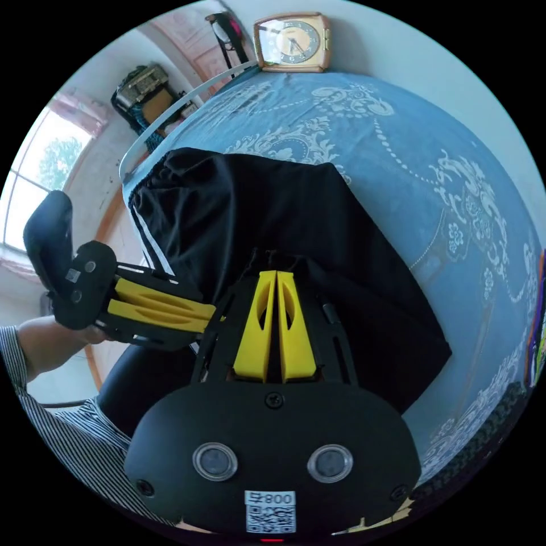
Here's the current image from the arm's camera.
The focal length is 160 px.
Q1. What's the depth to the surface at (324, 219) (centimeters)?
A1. 19.1

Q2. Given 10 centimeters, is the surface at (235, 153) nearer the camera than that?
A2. no

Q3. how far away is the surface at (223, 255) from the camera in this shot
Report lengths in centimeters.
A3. 22.9

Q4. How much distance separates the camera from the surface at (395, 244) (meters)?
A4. 0.185

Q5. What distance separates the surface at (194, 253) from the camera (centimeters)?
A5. 24.3

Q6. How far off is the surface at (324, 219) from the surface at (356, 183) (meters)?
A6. 0.104

